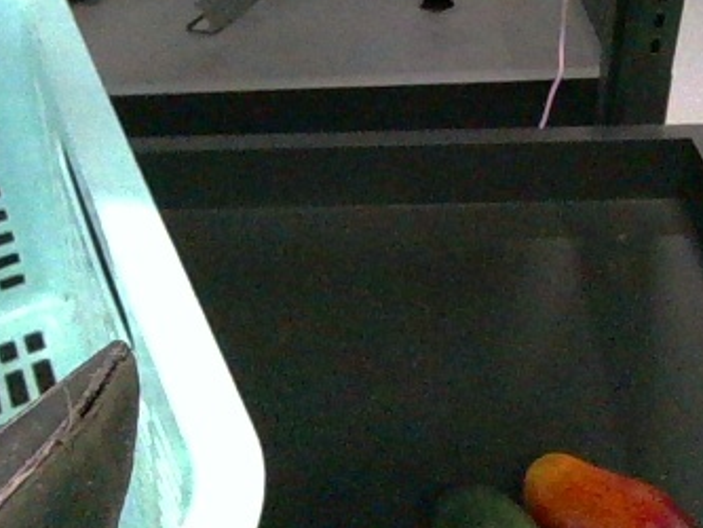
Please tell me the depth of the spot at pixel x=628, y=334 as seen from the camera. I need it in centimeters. 67.9 centimeters
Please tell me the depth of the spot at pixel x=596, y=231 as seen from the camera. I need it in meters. 0.785 meters
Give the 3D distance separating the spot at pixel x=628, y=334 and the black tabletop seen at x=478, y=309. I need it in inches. 5.0 inches
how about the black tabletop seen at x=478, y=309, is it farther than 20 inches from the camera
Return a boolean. true
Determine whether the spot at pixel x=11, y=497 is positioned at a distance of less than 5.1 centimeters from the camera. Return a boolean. false
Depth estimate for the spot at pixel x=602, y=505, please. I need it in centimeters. 49.9 centimeters
